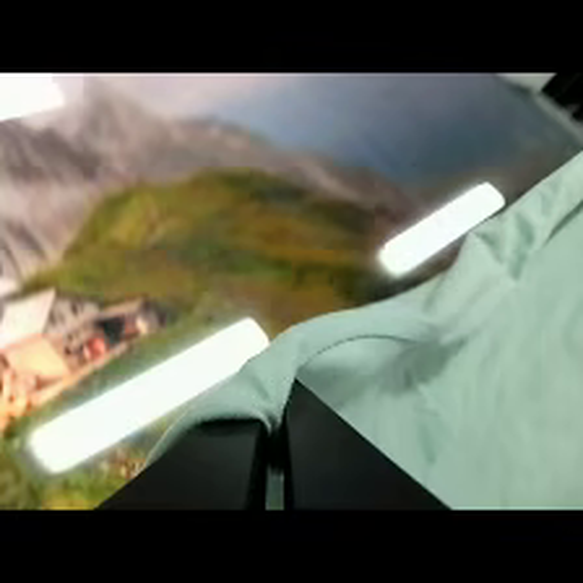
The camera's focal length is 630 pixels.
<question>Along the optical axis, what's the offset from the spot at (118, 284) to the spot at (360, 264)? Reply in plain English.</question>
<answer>Roughly 5.2 inches.</answer>
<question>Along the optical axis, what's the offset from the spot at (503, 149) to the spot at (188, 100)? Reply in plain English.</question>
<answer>Roughly -7.7 inches.</answer>
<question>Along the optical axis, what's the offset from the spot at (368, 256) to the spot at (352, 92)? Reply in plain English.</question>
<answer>Roughly 6.0 inches.</answer>
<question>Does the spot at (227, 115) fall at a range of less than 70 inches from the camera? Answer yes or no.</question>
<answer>Yes.</answer>
